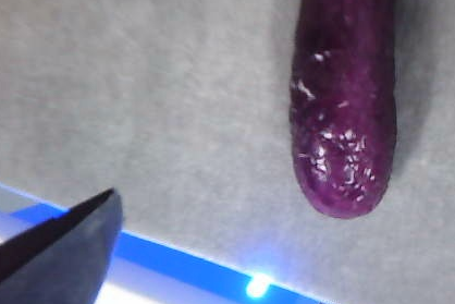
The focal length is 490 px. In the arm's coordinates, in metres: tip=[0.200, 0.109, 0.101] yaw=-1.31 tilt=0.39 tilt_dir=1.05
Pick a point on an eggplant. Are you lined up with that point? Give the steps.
Eggplant: at (348, 53)
Spot straight below the gripper: (341, 175)
Offset right in the picture ≈ 0.002 m
Offset up in the picture ≈ 0.043 m
Picture right, in the arm's axes = (cos(yaw), sin(yaw)) = (cos(-1.31), sin(-1.31)) = (0.258, -0.966)
Picture up, in the arm's axes = (-sin(yaw), cos(yaw)) = (0.966, 0.258)
Move = offset right × picture right + offset up × picture up = 0.002 × (0.258, -0.966) + 0.043 × (0.966, 0.258) = (0.042, 0.009) m
New position = tip + move = (0.200, 0.109) + (0.042, 0.009) = (0.242, 0.118) m
Distance to move = √(0.042² + 0.009²) = 0.043 m
Lined up (within 0.02 m)? 0.043 ≥ 0.02, so no
